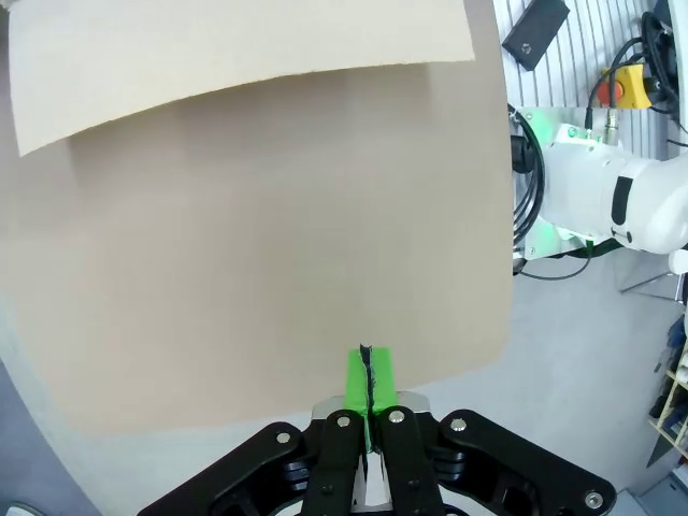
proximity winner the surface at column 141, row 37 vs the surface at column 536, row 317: The surface at column 141, row 37
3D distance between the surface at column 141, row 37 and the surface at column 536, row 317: 1598 mm
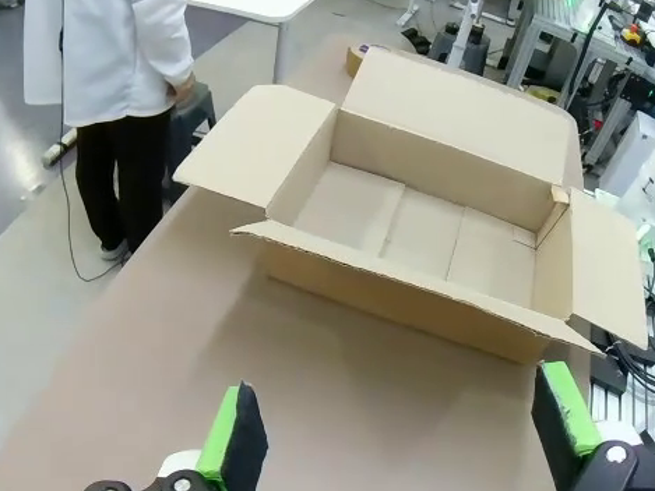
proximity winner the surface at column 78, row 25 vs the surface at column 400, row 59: The surface at column 400, row 59
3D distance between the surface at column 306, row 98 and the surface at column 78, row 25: 604 mm
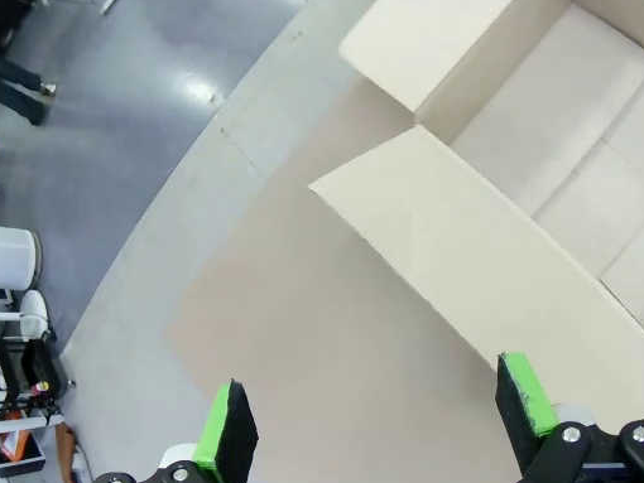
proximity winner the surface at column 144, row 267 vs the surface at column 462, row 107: The surface at column 462, row 107
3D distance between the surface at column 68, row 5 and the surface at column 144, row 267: 2545 mm
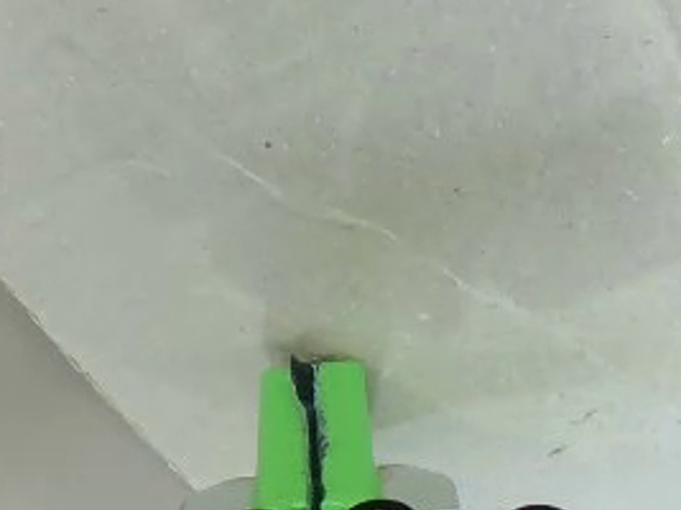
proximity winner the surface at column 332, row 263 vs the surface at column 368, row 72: The surface at column 368, row 72
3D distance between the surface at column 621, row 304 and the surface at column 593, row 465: 37 mm
